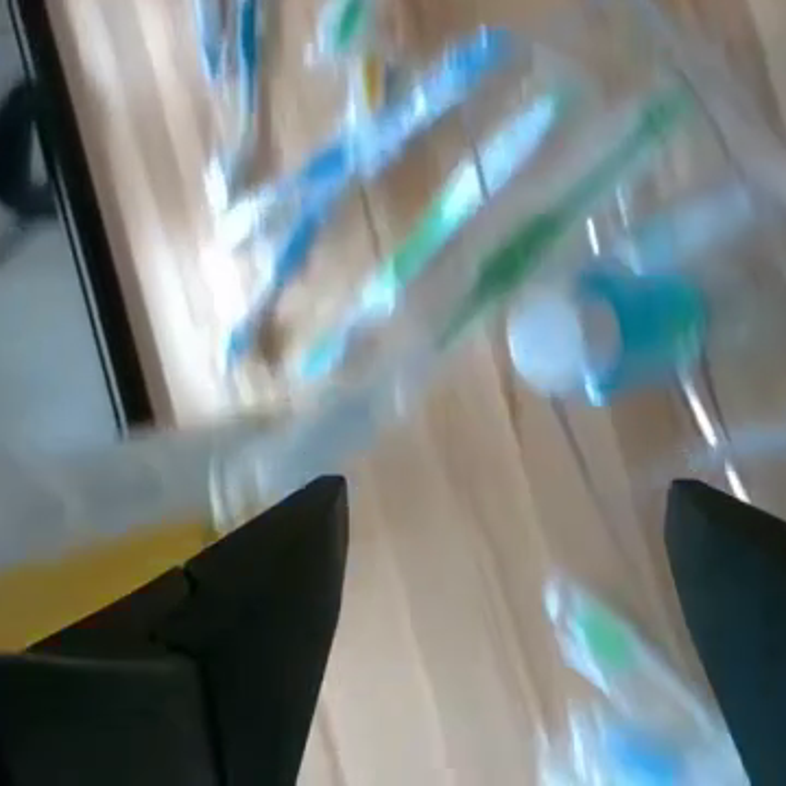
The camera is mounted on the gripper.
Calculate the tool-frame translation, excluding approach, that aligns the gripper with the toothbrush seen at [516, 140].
2 centimeters right; 6 centimeters up

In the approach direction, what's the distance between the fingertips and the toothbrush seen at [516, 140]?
20 centimeters

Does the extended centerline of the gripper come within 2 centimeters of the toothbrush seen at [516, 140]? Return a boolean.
False

